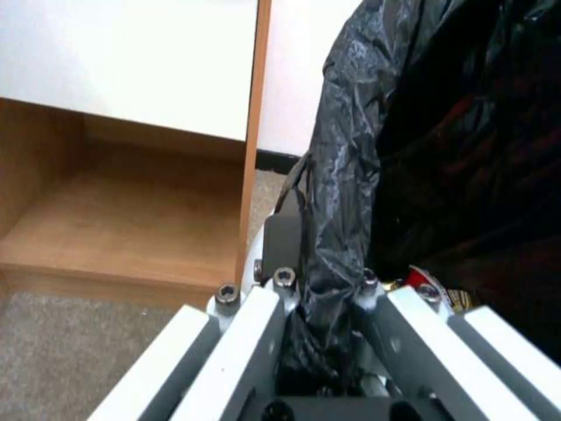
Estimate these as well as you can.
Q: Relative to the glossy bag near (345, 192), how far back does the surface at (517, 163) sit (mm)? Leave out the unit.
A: 78
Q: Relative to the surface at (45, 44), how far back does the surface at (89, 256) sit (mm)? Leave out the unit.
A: 170
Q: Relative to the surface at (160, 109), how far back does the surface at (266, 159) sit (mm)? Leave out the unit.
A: 463
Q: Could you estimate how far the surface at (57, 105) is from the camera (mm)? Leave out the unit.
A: 308
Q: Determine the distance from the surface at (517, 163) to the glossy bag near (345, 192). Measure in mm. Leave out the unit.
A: 146
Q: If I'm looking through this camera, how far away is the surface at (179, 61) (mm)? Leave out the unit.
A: 293
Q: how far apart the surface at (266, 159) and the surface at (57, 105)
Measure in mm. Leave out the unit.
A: 516
